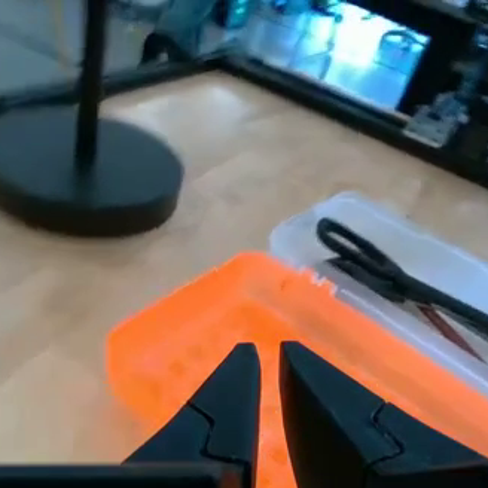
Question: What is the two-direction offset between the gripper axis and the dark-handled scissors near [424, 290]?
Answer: Right: 13.8 centimetres, down: 7.6 centimetres

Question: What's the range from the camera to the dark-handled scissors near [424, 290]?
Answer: Approximately 35.0 centimetres

